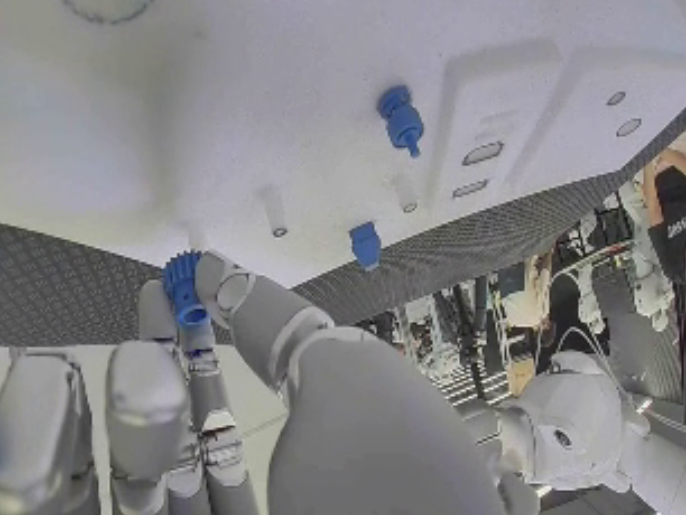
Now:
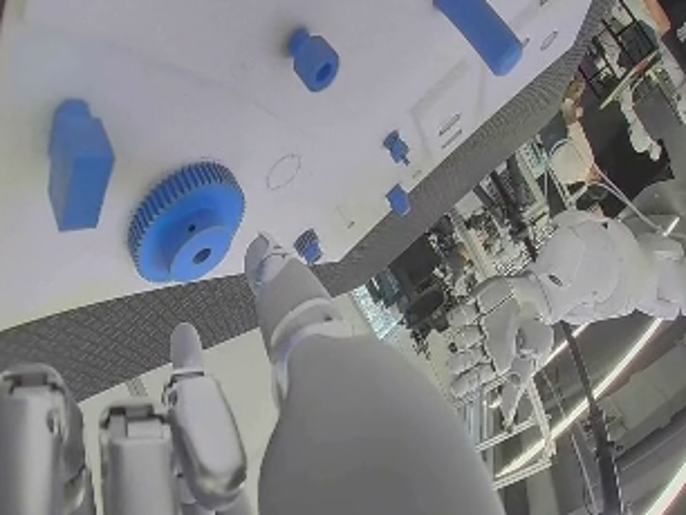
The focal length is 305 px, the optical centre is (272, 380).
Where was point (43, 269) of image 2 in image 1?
out of view
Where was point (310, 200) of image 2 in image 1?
[203, 134]
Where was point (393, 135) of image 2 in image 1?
[402, 91]
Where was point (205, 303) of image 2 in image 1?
[5, 272]
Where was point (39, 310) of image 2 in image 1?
out of view
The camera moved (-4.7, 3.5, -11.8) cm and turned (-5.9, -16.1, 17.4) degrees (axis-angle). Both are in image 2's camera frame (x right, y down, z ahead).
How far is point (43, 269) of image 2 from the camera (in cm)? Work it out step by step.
Match in image 1: out of view, so can't triangulate
Depth by eye ≈ 10.8 cm
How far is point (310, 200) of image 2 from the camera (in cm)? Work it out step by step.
Match in image 1: (203, 134)
Lens distortion: too large to triangulate
Depth by eye ≈ 20.7 cm
